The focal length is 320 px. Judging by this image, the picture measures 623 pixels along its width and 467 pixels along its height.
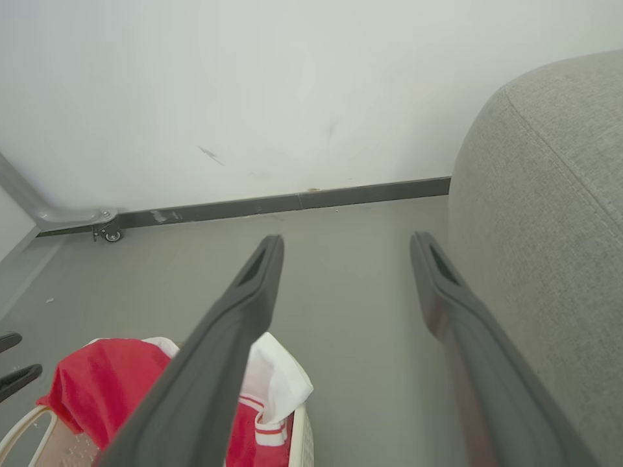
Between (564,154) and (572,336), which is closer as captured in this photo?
(572,336)

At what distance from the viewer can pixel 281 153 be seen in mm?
673

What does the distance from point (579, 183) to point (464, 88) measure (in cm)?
43.2

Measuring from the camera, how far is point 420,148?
24.93 inches

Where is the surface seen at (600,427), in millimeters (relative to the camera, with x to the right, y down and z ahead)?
(143, 97, 145)

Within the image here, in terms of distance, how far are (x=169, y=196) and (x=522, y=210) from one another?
75.3 cm

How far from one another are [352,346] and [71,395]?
36.3 cm

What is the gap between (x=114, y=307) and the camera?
67.7 centimetres

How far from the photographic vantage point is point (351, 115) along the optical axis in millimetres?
601

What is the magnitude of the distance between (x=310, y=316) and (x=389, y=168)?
350 millimetres

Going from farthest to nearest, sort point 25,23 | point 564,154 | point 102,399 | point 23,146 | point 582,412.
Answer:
1. point 23,146
2. point 25,23
3. point 102,399
4. point 564,154
5. point 582,412

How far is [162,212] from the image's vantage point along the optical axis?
82.4 cm

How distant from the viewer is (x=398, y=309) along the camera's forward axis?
53.1cm

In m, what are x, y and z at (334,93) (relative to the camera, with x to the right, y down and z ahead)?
(0.042, -0.252, 0.573)

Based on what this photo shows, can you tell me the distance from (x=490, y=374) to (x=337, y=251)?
0.585 m

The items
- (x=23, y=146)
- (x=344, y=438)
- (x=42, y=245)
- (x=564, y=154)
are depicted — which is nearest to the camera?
(x=564, y=154)

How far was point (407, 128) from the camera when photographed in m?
0.607

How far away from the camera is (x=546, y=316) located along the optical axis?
192 mm

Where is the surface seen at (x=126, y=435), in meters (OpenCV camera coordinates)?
(-0.033, 0.036, 0.057)

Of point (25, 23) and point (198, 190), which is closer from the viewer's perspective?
point (25, 23)

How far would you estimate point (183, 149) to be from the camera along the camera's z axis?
69.0 cm

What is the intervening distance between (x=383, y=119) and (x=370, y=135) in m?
0.040

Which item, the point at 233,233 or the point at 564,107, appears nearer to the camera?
the point at 564,107
